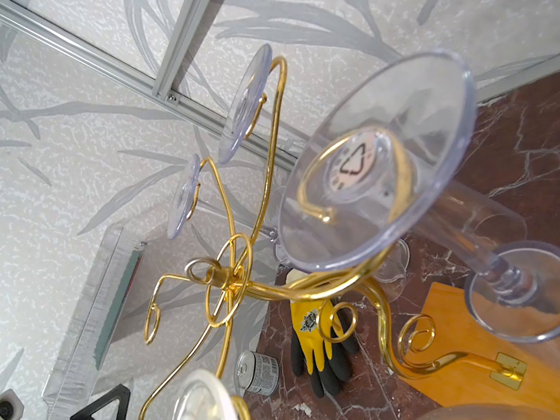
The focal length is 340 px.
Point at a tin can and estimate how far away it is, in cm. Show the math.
Position in the image: (258, 367)
Edge pixels: (236, 368), (279, 378)
Apparent size = √((279 - 236)² + (378 - 368)²) = 44 px
Real size ≈ 9.0 cm
Depth = focal length · real size / apparent size = 340 · 9.0 / 44 = 69.5 cm
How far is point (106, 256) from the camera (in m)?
0.725
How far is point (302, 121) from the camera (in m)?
0.715
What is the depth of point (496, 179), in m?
0.405
